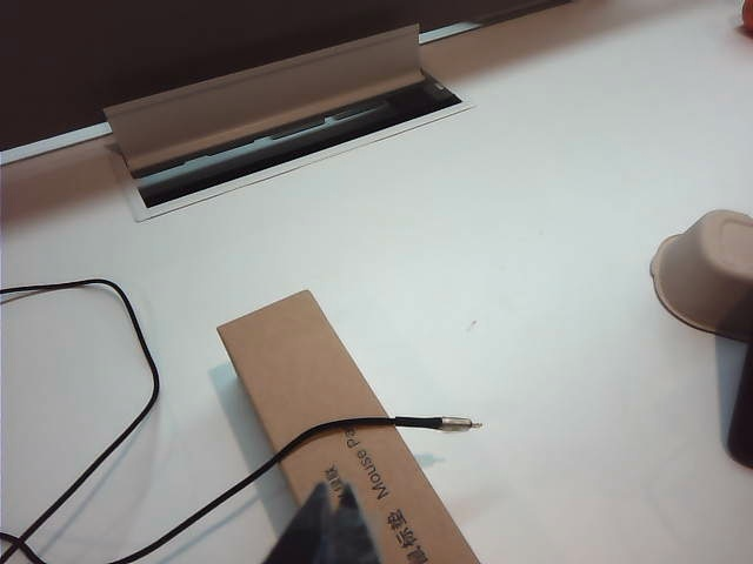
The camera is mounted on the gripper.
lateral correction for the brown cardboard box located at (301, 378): left
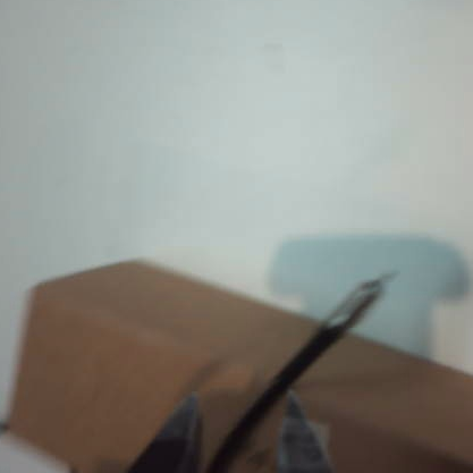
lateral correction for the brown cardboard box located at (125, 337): left
